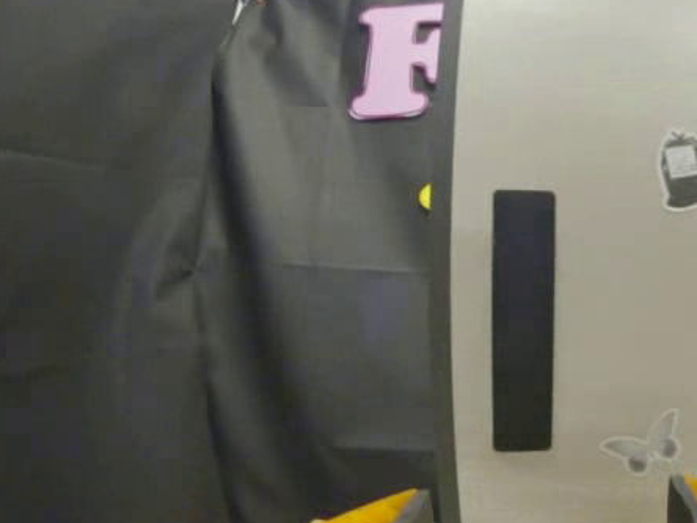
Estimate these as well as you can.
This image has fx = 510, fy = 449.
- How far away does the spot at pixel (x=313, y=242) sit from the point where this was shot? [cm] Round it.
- Around 103 cm.
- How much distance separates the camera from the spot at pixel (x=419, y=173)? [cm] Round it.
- It's 100 cm away.
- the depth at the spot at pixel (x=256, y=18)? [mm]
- Roughly 1193 mm from the viewpoint.
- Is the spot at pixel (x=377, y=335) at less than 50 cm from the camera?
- No
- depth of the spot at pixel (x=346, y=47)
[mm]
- About 1101 mm from the camera.
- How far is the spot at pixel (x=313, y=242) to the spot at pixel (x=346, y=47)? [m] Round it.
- My estimate is 0.53 m.
